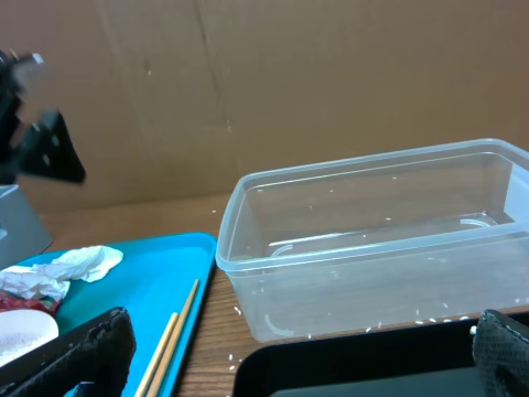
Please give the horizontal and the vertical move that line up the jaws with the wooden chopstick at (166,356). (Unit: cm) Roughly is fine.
12 centimetres left, 19 centimetres down
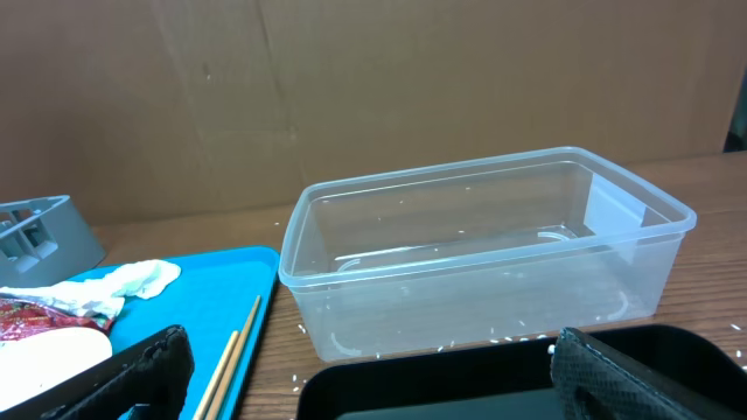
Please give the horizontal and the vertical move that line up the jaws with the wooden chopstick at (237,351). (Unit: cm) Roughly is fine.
12 centimetres left, 19 centimetres down
